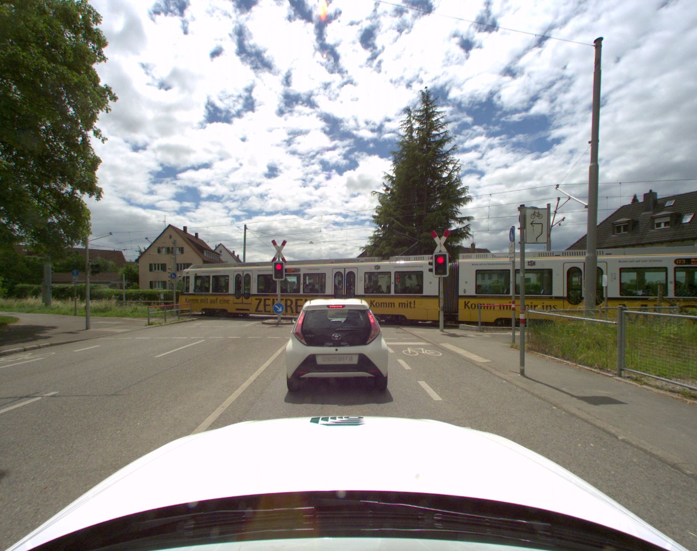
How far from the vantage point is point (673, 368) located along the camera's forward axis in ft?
19.5

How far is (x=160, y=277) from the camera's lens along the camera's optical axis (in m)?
52.4

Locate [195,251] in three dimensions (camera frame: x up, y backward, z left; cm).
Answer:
(388, -5321, 2540)

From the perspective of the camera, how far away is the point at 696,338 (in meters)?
8.03

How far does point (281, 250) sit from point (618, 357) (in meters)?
14.5

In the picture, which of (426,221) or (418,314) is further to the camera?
(426,221)

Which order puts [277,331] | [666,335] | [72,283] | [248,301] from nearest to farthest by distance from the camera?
[666,335] < [277,331] < [248,301] < [72,283]

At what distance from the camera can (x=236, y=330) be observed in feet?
45.9

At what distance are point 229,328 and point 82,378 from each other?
8.98 metres

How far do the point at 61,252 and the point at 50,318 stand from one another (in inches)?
280

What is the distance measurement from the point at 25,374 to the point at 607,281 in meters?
17.5

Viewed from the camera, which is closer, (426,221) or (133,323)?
(133,323)

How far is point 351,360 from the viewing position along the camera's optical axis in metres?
5.19

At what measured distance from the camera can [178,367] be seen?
22.1 feet

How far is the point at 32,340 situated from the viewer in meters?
10.4

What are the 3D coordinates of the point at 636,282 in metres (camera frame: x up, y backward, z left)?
(-0.34, -16.15, -13.50)

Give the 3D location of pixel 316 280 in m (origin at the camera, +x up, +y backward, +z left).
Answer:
(-0.34, -22.08, 2.26)

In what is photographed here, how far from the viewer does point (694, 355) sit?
717 cm

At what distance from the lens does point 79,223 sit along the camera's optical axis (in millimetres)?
15056

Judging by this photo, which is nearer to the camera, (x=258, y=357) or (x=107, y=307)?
(x=258, y=357)

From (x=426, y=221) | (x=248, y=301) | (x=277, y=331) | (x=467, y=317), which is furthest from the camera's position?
(x=426, y=221)

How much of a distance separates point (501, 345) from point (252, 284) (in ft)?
52.3

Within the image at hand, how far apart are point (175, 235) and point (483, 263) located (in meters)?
51.3
